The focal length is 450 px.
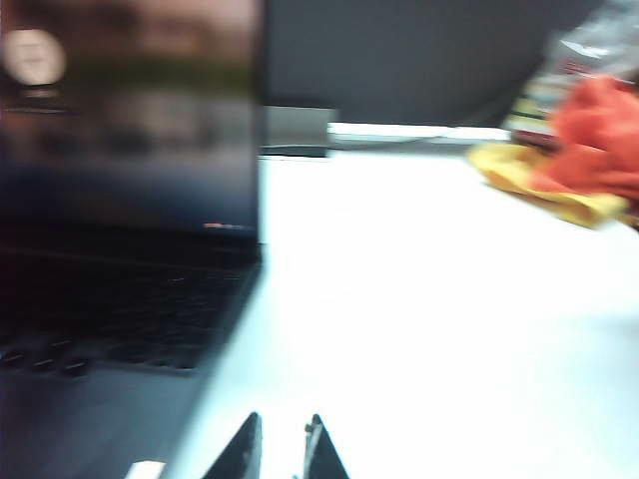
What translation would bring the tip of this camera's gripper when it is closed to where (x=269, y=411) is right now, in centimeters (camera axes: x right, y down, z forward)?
(-2.5, 6.8, 18.0)

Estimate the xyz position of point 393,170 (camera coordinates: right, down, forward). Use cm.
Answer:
(10.0, -9.9, 65.9)

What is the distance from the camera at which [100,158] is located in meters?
0.37

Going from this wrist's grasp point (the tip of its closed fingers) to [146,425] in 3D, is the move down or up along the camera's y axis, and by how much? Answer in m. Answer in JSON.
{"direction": "down", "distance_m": 0.064}

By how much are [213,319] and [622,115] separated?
557 millimetres

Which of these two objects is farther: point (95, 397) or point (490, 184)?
point (490, 184)

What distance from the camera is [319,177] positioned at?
2.057ft

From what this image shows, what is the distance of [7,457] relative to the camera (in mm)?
227

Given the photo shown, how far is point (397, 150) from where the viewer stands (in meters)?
0.74

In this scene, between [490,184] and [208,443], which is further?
[490,184]

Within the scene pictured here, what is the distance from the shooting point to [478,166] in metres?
0.66

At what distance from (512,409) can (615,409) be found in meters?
0.07

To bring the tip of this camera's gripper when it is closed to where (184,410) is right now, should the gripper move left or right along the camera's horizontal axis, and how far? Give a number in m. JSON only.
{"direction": "left", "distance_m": 0.070}

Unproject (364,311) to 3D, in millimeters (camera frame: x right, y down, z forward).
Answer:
(32, 60, 367)

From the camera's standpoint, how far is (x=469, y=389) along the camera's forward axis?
0.977ft

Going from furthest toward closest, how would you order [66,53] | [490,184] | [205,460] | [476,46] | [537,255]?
[476,46], [490,184], [537,255], [66,53], [205,460]

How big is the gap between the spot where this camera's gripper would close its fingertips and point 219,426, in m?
0.19

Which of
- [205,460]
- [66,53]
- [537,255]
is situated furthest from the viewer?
[537,255]

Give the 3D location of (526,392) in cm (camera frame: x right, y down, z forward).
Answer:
(13.1, 10.1, 29.7)

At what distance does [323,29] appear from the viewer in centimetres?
71.1

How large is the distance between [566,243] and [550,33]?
0.41 metres

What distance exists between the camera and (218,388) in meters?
0.29

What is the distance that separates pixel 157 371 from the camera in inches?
11.03

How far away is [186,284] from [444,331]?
205 mm

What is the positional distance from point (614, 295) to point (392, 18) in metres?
0.51

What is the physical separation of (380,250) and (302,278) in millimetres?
93

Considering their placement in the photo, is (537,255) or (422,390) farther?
(537,255)
